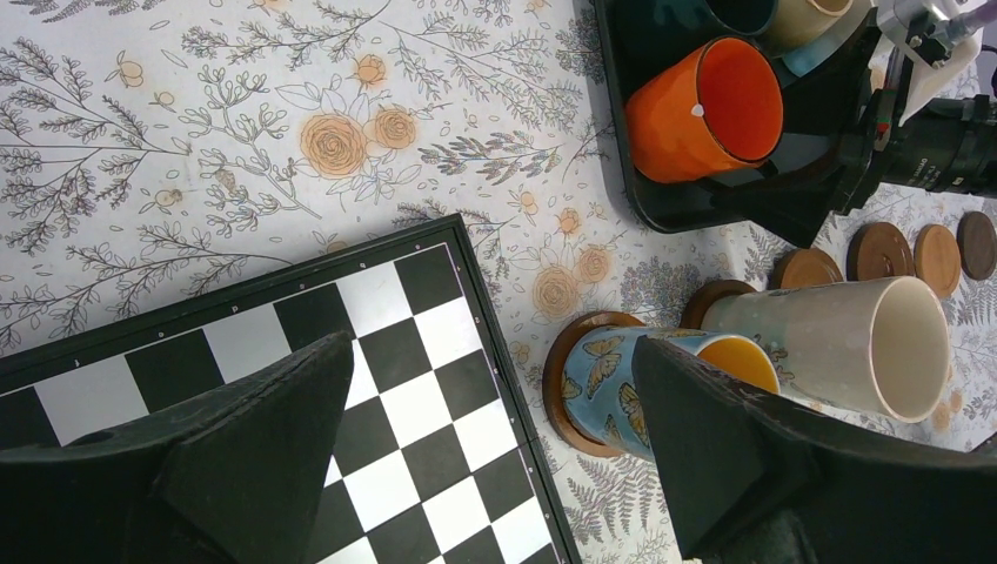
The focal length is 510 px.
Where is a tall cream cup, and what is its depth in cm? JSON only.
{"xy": [847, 341], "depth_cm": 30.8}
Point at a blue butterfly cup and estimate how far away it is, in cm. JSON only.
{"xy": [611, 394], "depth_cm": 30.4}
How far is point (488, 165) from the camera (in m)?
0.355
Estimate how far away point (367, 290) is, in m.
0.295
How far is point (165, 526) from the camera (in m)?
0.063
